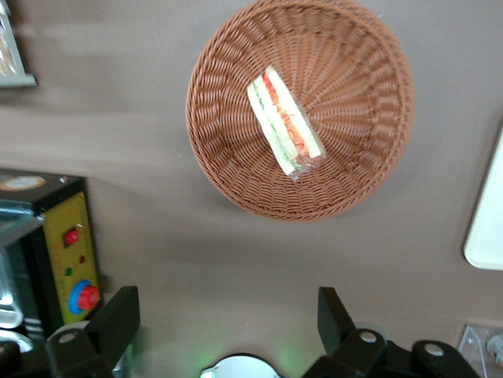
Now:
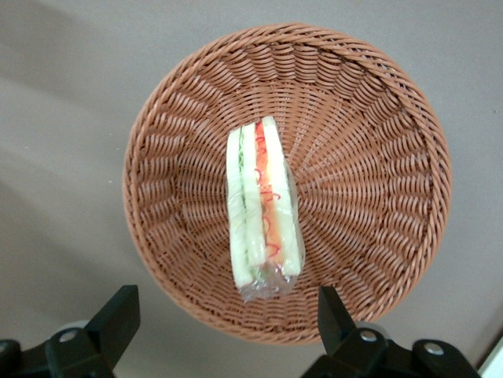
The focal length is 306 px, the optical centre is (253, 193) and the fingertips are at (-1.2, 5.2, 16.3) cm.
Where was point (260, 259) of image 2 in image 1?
[294, 153]
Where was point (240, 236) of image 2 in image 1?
[278, 147]
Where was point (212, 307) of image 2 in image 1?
[278, 208]
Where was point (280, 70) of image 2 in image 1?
[264, 31]
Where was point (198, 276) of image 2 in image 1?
[261, 193]
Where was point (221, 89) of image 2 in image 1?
[230, 61]
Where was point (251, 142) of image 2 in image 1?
[263, 88]
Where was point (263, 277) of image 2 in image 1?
[300, 164]
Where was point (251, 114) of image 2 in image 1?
[256, 70]
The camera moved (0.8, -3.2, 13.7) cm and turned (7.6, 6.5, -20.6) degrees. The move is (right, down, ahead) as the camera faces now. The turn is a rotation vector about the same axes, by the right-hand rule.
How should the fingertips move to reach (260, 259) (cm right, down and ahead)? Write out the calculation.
Same point in image 1: (294, 153)
Lens distortion: small
Without the rotation = (294, 153) rotated by (-7.6, -6.5, 20.6) degrees = (264, 204)
Shift in y = 204 - 259 = -55 px
Pixels from centre = 204 - 193 = 11 px
Depth = (focal length × move down - pixels from centre × move ahead) / shift = (306 × (-3.2) - 11 × 13.7) / (-55) = (-979.2 - 150.7) / (-55) = -1129.9 / (-55) = 20.5 cm
Right of the camera = (x - centre x) × depth / focal length = (260 - 253) × 20.5 / 306 = 0.5 cm
Down from the camera = (y - centre y) × depth / focal length = (259 - 193) × 20.5 / 306 = 4.4 cm
From the fingertips = (right, down, depth) - fingertips = (0.5, 4.4, 20.5) - (-1.2, 5.2, 16.3) = (1.7, -0.8, 4.2) cm
Between the fingers? no
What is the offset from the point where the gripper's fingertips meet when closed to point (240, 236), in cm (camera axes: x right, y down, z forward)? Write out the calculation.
Same point in image 1: (278, 147)
Lens distortion: small
Without the rotation = (278, 147) rotated by (-7.6, -6.5, 20.6) degrees = (251, 193)
Shift in y = 193 - 236 = -43 px
Pixels from centre = 193 - 193 = 0 px
Depth = (focal length × move down - pixels from centre × move ahead) / shift = (306 × (-3.2) - 0 × 13.7) / (-43) = (-979.2 - 0) / (-43) = -979.2 / (-43) = 22.8 cm
Right of the camera = (x - centre x) × depth / focal length = (240 - 253) × 22.8 / 306 = -1.0 cm
Down from the camera = (y - centre y) × depth / focal length = (236 - 193) × 22.8 / 306 = 3.2 cm
From the fingertips = (right, down, depth) - fingertips = (-1.0, 3.2, 22.8) - (-1.2, 5.2, 16.3) = (0.2, -2.0, 6.5) cm
Between the fingers? no
